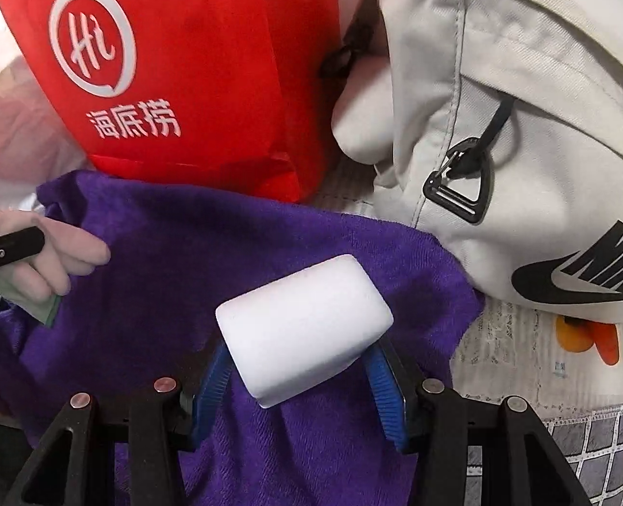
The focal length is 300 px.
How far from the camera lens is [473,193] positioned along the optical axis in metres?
0.122

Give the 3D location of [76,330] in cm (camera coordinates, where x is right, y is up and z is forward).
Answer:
(-18.0, -6.1, 17.1)

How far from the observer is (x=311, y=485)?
0.378 ft

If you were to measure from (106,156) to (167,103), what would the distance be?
117mm

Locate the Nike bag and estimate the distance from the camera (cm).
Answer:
(534,126), 8.8 cm

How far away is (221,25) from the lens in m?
0.095

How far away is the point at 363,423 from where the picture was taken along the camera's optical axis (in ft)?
0.427

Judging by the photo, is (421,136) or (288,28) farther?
(421,136)

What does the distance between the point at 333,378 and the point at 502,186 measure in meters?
0.127

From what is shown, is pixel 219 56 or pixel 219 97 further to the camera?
pixel 219 97

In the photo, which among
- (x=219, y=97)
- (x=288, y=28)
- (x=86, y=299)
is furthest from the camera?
(x=86, y=299)

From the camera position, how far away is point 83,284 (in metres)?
0.192

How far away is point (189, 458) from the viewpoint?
0.408ft

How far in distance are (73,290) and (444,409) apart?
0.876ft

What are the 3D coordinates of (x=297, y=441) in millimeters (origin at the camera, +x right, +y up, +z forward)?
(-6, -96, 130)

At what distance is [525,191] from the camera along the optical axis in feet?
0.349

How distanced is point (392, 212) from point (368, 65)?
90 millimetres

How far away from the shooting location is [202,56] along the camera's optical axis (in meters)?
0.109
